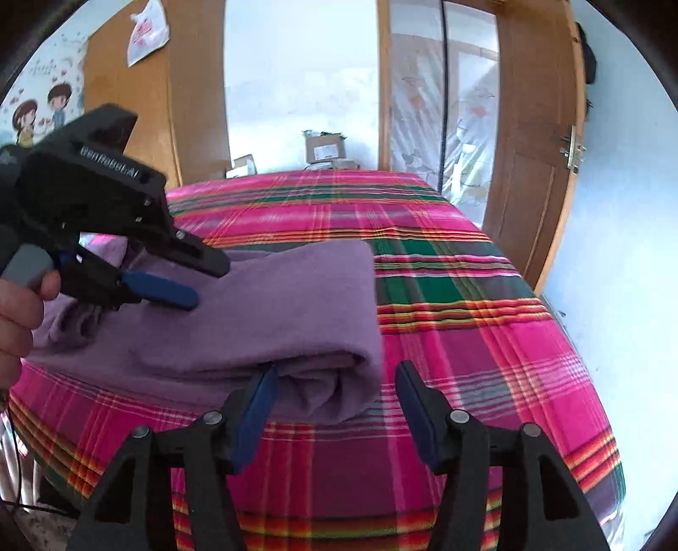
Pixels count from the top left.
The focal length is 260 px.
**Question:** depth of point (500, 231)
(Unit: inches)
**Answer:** 54.7 in

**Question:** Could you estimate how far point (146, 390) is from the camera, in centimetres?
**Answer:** 11.9 cm

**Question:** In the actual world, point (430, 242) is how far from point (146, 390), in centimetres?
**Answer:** 29.4 cm

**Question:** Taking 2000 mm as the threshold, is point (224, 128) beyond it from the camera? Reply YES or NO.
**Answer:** NO

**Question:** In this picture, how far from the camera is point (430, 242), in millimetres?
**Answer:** 274 mm

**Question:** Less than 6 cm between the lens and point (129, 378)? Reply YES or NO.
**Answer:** NO

